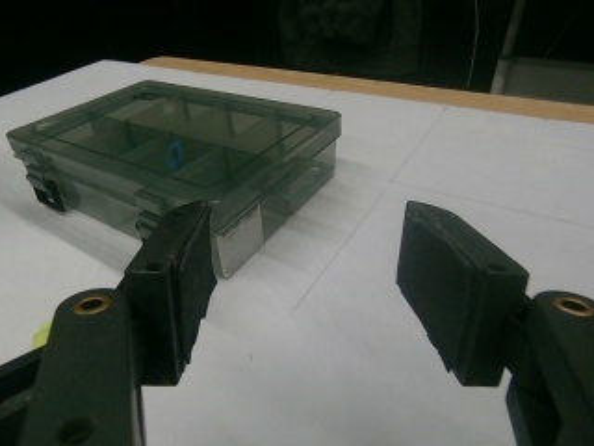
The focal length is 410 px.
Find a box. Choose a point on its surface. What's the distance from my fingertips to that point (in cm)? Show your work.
Where the fingertips would meet: pixel (305, 246), depth ≈ 11.2 cm
Box: pixel (164, 145), depth ≈ 27.7 cm
Forward = object depth - fingertip depth = 27.7 - 11.2 = 16.5 cm
Right of the fingertips ≈ -8.4 cm
Down from the fingertips ≈ -5.9 cm
Distance = sqrt(forward^2 + right^2 + down^2) = sqrt(16.5^2 + (-8.4)^2 + (-5.9)^2) = 19.4 cm
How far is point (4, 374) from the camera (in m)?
0.063
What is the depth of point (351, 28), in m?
1.015
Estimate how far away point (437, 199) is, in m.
0.263
